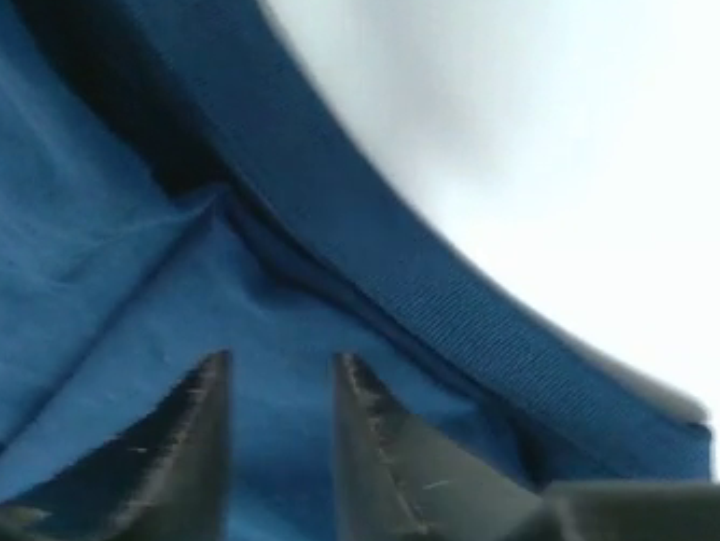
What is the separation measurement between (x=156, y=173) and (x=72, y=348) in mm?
64

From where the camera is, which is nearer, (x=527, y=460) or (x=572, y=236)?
(x=527, y=460)

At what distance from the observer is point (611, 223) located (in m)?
0.17

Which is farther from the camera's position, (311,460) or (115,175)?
(311,460)

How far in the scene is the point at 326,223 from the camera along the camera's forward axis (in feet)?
0.58

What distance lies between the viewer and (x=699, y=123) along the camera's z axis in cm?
15.0

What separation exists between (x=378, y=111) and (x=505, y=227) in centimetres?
3.6

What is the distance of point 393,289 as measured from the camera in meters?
0.18

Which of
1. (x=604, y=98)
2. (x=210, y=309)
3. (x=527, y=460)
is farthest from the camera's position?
(x=210, y=309)

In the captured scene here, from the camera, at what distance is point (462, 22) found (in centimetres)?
15.2

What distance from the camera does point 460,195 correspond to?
176mm

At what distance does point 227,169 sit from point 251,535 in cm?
10.5

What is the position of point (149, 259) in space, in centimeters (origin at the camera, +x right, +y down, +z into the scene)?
(-4.7, -0.2, 18.6)

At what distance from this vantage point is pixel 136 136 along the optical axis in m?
0.18

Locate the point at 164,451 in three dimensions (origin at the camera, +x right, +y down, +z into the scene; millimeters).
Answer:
(-23, 21, 98)

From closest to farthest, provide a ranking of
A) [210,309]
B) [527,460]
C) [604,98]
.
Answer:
[527,460] < [604,98] < [210,309]

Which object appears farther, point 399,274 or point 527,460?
point 399,274

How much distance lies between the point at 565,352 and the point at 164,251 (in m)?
0.09

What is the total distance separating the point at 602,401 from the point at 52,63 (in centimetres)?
13.9

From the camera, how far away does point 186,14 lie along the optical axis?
16.1cm

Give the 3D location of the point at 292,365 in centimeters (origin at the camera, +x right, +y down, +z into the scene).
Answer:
(-1.6, 2.1, 19.2)

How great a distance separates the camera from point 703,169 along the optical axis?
0.508ft

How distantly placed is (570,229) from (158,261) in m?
0.09
